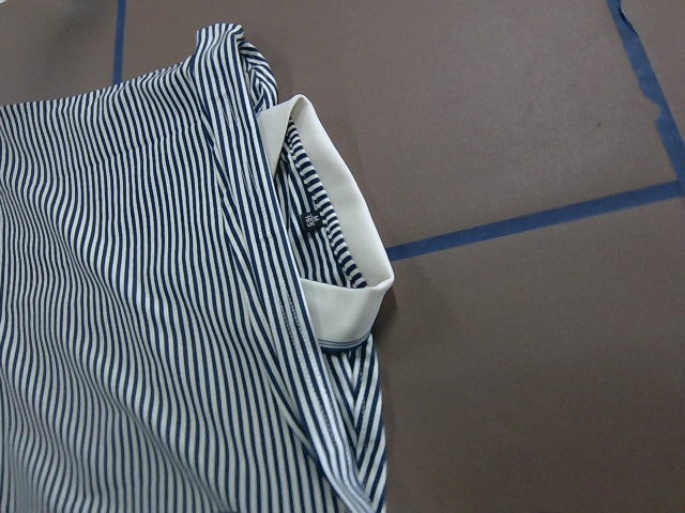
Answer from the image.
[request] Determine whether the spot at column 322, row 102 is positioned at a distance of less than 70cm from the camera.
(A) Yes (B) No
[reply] A
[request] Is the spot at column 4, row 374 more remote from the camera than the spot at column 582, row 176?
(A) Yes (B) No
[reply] A
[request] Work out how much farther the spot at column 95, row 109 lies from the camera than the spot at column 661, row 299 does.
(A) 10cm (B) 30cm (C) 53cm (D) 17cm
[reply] D
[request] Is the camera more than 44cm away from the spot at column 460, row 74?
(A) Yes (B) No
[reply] B
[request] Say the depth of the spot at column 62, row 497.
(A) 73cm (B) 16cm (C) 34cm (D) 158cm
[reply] C
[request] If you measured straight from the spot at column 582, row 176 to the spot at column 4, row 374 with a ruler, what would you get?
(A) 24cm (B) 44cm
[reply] B
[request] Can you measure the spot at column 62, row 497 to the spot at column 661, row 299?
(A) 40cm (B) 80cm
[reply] A
